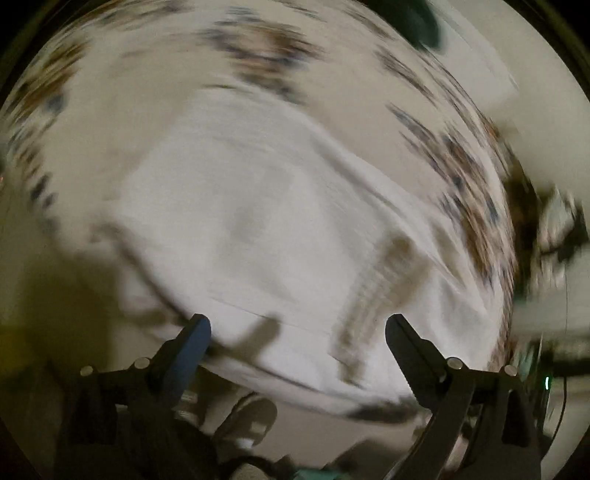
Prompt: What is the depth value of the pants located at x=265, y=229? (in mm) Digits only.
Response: 184

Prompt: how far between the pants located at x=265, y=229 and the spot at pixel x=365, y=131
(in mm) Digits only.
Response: 179

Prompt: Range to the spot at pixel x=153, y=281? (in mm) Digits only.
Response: 147

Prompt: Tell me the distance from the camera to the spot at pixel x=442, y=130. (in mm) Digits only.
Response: 371

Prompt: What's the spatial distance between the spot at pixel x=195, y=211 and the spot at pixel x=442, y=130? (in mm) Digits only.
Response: 511

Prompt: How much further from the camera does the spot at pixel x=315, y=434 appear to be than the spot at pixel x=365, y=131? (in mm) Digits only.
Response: 324

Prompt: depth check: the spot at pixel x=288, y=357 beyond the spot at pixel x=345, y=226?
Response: no

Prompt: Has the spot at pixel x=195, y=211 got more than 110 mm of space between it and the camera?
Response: yes

